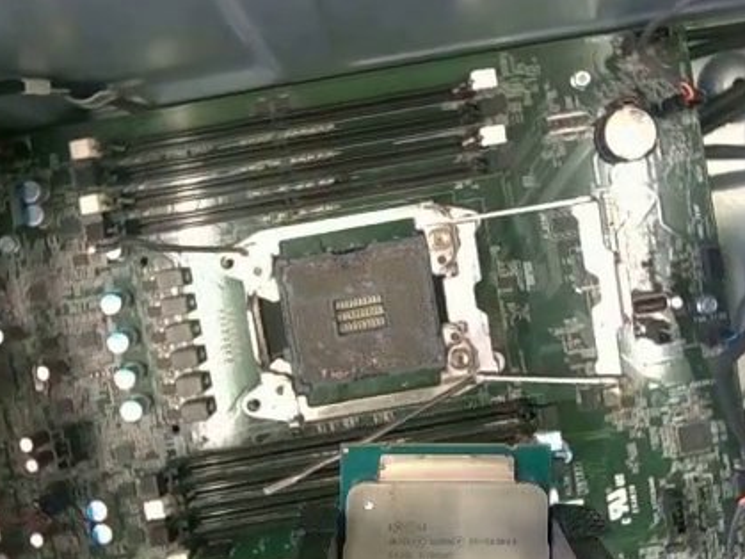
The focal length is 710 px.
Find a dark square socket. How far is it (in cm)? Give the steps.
Position in the image: (356, 323)
Edge pixels: (285, 325), (436, 301)
Span in pixels = sqrt((436 - 285)^2 + (325 - 301)^2) = 153 px
Actual span ≈ 5.9 cm
Depth = focal length * actual span / span in pixels = 710 * 5.9 / 153 = 27.4 cm
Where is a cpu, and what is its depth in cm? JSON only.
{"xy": [441, 552], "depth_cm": 14.3}
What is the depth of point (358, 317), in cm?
27.2
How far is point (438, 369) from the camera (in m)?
0.274
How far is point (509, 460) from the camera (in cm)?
14.9
